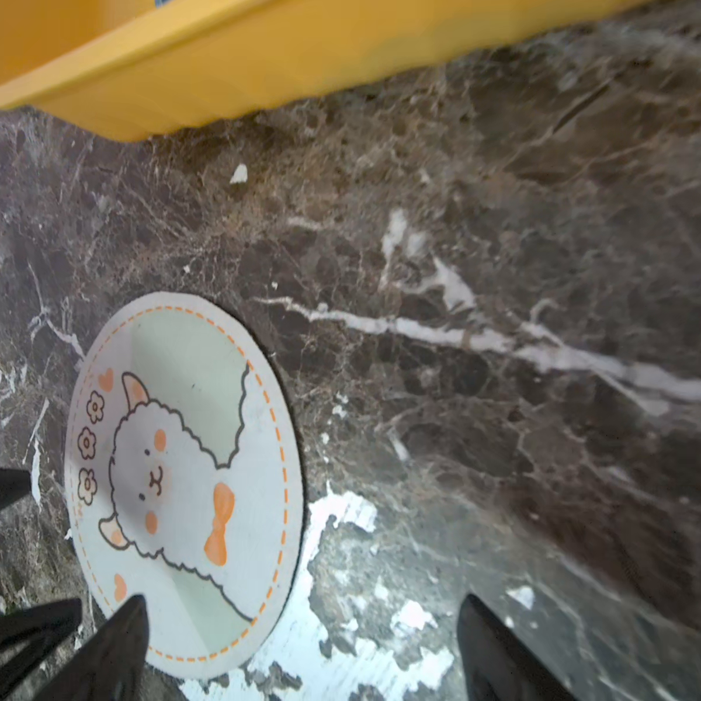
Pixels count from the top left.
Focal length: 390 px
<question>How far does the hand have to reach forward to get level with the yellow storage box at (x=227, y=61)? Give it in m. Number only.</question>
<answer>0.09</answer>
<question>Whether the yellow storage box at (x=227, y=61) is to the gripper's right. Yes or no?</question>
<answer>no</answer>
